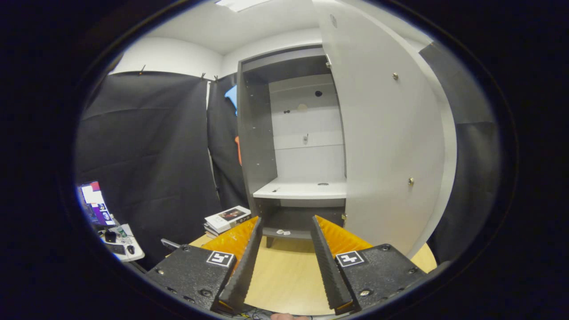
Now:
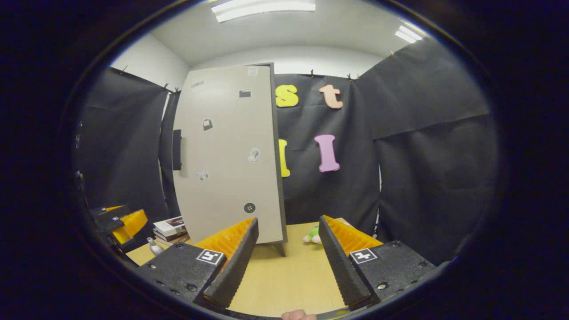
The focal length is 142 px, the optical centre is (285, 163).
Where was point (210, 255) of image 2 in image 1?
on the gripper
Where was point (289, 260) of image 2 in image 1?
hidden
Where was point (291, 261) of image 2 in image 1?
hidden
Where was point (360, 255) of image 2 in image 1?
on the gripper
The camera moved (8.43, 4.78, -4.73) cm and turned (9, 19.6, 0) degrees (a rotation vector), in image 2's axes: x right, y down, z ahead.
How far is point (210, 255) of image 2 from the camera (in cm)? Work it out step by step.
Same point in image 1: it moves with the camera, so can't triangulate
Estimated depth ≈ 6.5 cm
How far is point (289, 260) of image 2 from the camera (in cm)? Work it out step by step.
Same point in image 1: hidden, so can't triangulate
Estimated depth ≈ 56.9 cm
